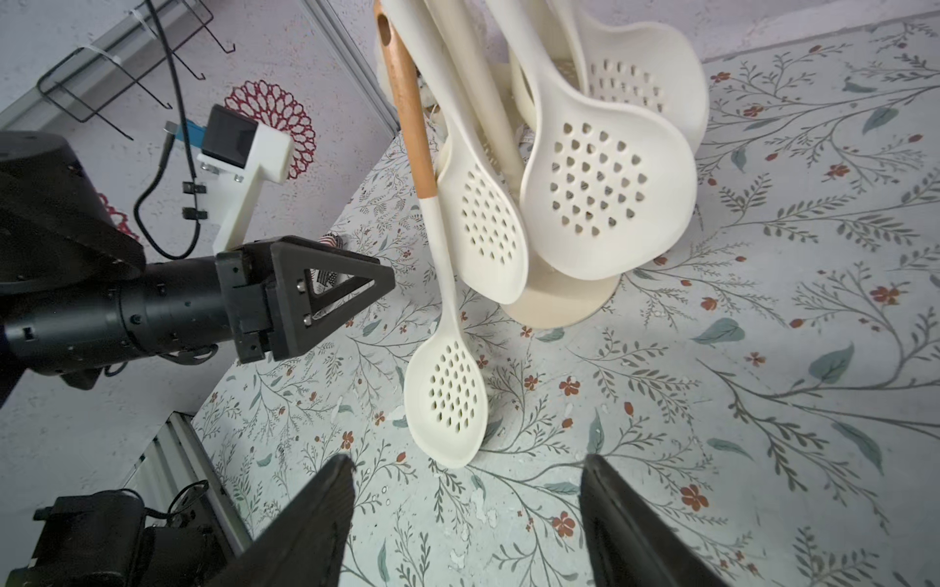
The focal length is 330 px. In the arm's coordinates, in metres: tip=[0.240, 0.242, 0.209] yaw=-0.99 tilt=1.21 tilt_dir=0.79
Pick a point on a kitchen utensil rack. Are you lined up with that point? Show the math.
Kitchen utensil rack: pixel (560, 303)
Spot straight below the gripper: (605, 538)
Error right in the picture ≈ 0.004 m
Error up in the picture ≈ 0.183 m
Picture right, in the arm's axes = (cos(yaw), sin(yaw)) = (cos(-0.99), sin(-0.99)) = (0.549, -0.836)
Picture up, in the arm's axes = (-sin(yaw), cos(yaw)) = (0.836, 0.549)
Move = error right × picture right + error up × picture up = 0.004 × (0.549, -0.836) + 0.183 × (0.836, 0.549) = (0.155, 0.097) m
New position = tip + move = (0.240, 0.242) + (0.155, 0.097) = (0.395, 0.339) m
Length of the move = √(0.155² + 0.097²) = 0.183 m
Lined up (within 0.02 m)? 0.183 ≥ 0.02, so no
